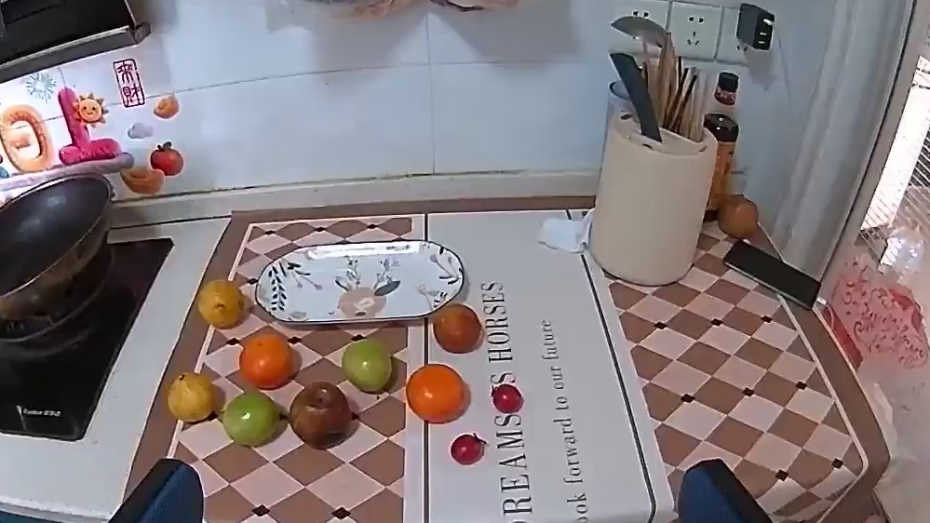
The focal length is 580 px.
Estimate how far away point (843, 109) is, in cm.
67.2
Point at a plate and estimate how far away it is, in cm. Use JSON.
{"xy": [363, 282], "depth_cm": 79.5}
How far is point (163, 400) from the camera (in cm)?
65.2
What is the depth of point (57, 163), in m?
0.868
